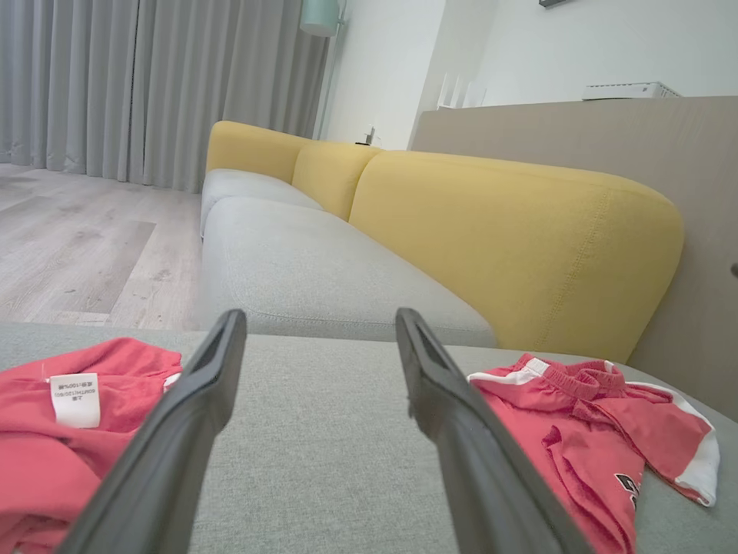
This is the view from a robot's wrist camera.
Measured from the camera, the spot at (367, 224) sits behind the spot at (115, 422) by 52 inches.
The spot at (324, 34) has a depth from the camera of 116 inches.
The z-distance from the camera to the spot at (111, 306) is 42 inches.
